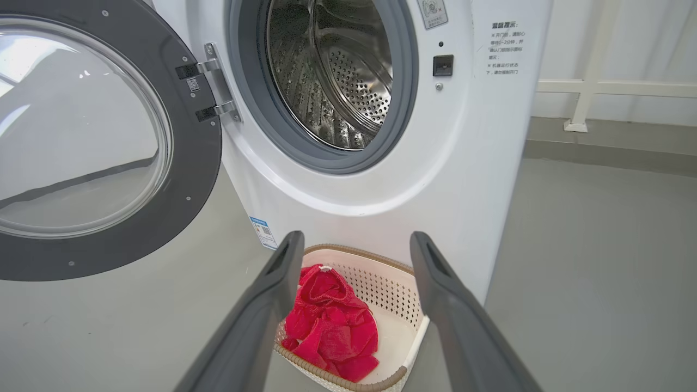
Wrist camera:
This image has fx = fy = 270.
Between the white rail at (615, 87) and the basket at (397, 283), the lens is nearest to the basket.
Between the spot at (421, 221) and the spot at (214, 131), the lens is nearest to the spot at (421, 221).
Between the spot at (441, 67) and the spot at (170, 351), the lens is nearest to the spot at (441, 67).
Between the spot at (114, 17) and the spot at (521, 291), the lens is nearest to the spot at (114, 17).
As far as I can tell, the spot at (360, 309) is 20.3 inches from the camera.
The distance of the white rail at (615, 87) from the spot at (441, 67) is about 40.4 inches.
